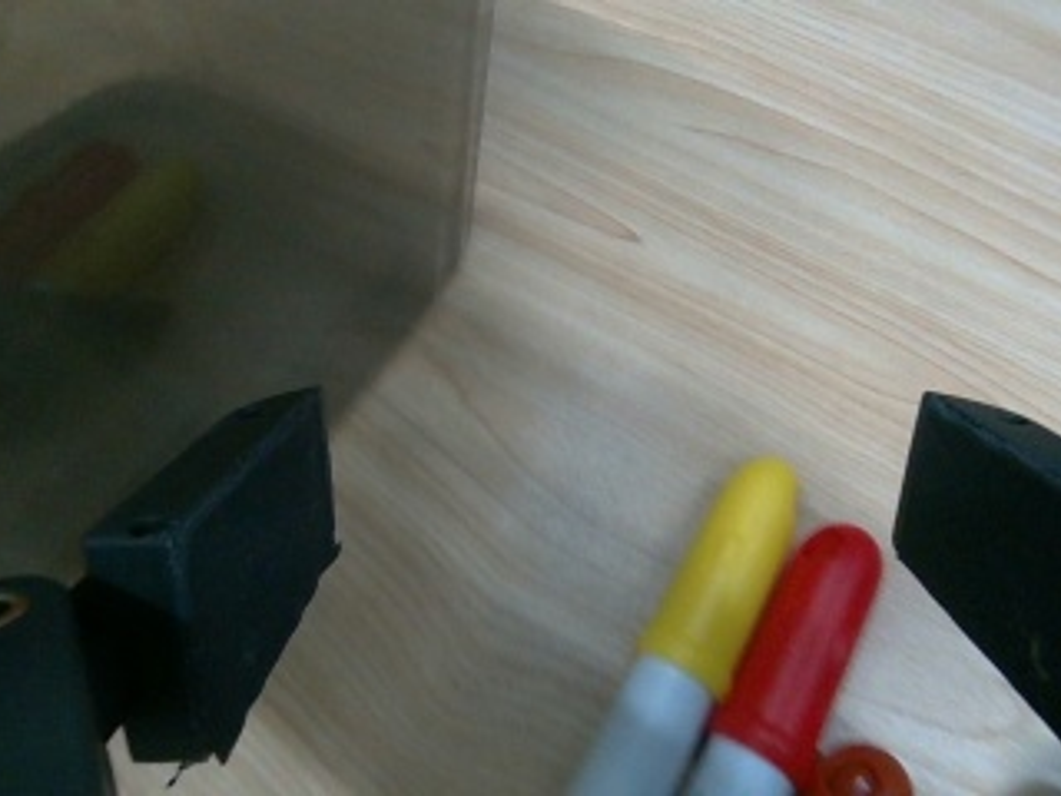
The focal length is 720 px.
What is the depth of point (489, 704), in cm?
12.9
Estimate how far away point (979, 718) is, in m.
0.132
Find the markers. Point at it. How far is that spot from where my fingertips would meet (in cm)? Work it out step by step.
Where the fingertips would meet: at (599, 439), depth ≈ 11.2 cm
Markers: at (744, 598), depth ≈ 12.7 cm
Forward = object depth - fingertip depth = 12.7 - 11.2 = 1.5 cm
Right of the fingertips ≈ 2.7 cm
Down from the fingertips ≈ 2.9 cm
Distance = sqrt(forward^2 + right^2 + down^2) = sqrt(1.5^2 + 2.7^2 + 2.9^2) = 4.2 cm
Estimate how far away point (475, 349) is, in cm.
16.6
